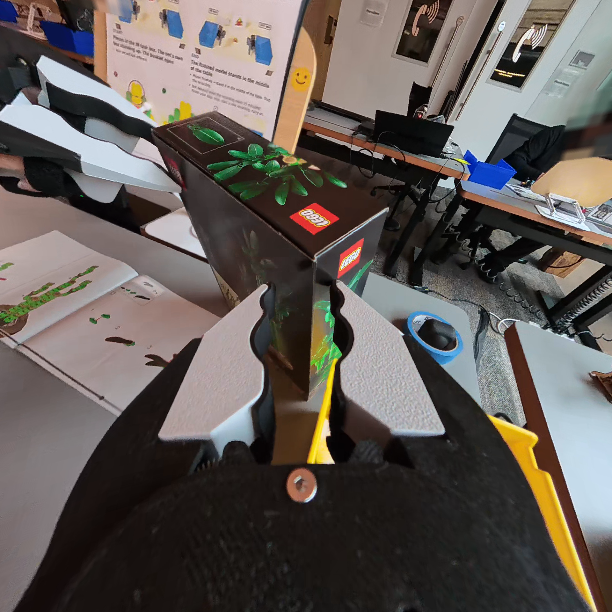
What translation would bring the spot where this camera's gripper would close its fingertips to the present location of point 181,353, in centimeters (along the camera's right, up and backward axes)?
(-4.1, -2.9, 6.6)

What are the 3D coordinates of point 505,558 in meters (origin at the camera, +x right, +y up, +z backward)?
(0.032, -0.041, -0.041)

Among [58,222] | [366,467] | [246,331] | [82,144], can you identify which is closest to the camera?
[366,467]

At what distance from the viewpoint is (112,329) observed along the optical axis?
0.35 metres

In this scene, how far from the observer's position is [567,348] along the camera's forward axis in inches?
19.50

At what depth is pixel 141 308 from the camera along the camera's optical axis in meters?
0.38

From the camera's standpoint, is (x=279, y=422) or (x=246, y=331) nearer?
(x=246, y=331)

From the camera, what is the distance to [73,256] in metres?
0.43

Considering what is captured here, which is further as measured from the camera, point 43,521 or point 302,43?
point 302,43

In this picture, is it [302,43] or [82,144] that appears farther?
[302,43]

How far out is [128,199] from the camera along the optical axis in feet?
1.92

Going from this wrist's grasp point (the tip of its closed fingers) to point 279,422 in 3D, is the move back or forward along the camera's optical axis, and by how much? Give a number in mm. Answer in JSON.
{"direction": "forward", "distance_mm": 160}

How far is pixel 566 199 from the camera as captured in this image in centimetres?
131.6

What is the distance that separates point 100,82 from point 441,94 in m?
4.45

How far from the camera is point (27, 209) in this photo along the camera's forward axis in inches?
19.33

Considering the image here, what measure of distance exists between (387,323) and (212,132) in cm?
20.4

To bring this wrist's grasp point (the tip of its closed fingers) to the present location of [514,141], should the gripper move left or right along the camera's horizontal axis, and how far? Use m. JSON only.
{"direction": "right", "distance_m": 1.619}

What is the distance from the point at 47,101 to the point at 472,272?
249.6 centimetres

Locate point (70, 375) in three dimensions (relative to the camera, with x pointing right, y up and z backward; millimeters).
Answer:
(-276, -82, -301)

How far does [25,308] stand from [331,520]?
1.584 ft

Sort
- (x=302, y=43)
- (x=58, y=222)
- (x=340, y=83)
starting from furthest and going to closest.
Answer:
(x=340, y=83) → (x=58, y=222) → (x=302, y=43)

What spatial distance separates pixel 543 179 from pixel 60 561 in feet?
6.06

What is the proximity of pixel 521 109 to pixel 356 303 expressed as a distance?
463.3cm

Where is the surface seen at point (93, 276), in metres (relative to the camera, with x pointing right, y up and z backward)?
(-0.331, 0.046, -0.400)

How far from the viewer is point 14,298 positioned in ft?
1.16

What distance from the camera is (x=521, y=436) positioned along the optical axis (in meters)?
0.25

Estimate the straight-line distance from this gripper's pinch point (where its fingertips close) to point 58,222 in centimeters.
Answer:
58.8
